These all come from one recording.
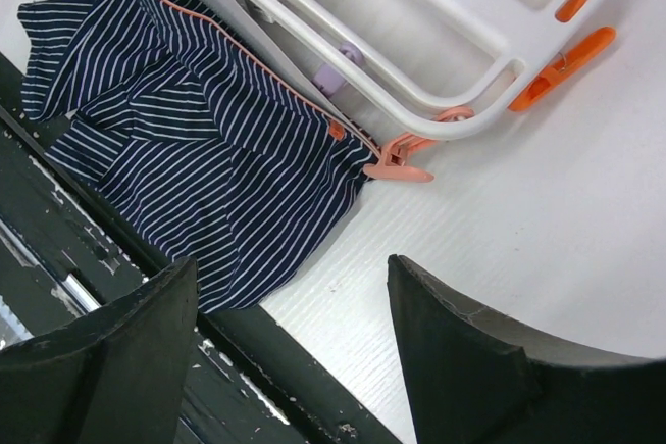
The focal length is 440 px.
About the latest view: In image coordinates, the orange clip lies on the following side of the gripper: right.
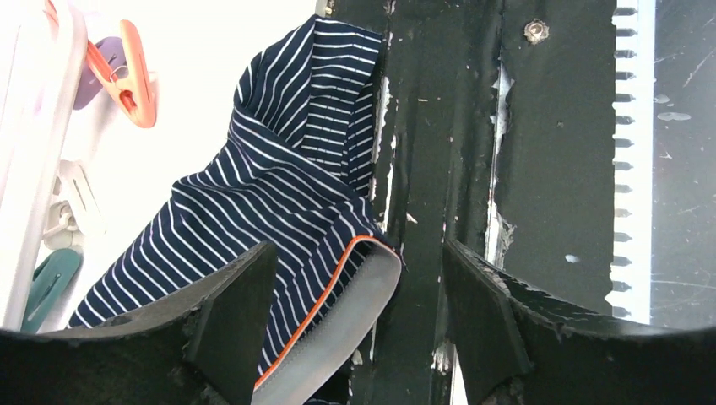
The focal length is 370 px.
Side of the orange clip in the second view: left.
